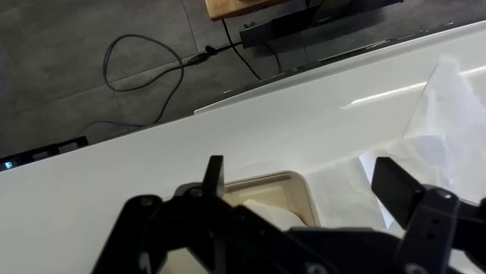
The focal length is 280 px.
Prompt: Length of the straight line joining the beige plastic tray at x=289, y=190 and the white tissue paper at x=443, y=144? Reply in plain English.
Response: Looks like 231 mm.

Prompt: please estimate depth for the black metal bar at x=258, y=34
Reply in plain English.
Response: The depth is 1124 mm.

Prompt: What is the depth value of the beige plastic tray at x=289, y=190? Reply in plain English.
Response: 437 mm.

